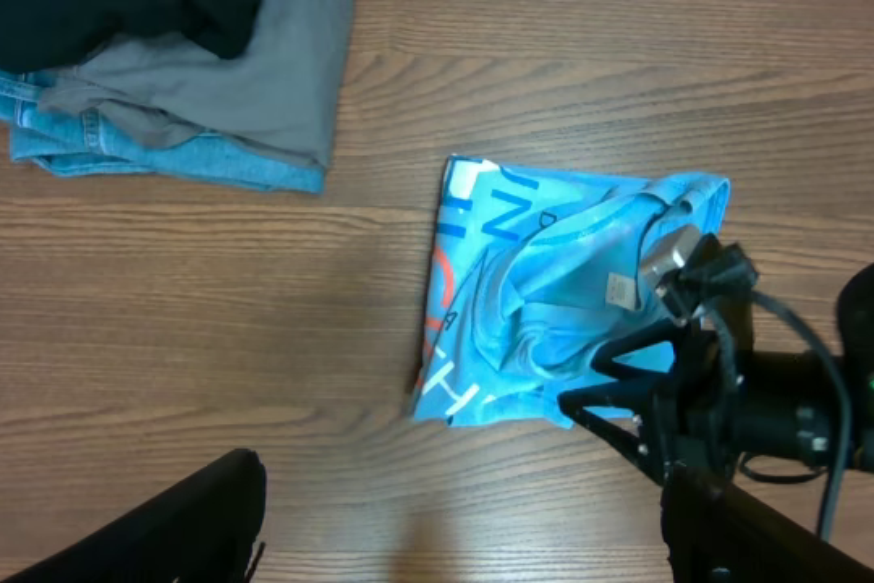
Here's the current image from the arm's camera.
**Question:** Does 50 cm of forward motion undershoot the black garment @ (33,34), in terms of where the gripper's fingertips end up? Answer yes or no.
**Answer:** No.

**Question:** Taking the gray garment @ (172,94) as the fixed target, in which direction, right or left, must the black garment @ (33,34) travel within the frame?
**Answer:** Right.

**Question:** Would moving the gripper ahead by 20 cm carry its fingertips past the gray garment @ (172,94)? Answer yes or no.
**Answer:** No.

**Question:** Which vertical direction in image space decreases the gripper's distance from the black garment @ (33,34)?
**Answer:** Up.

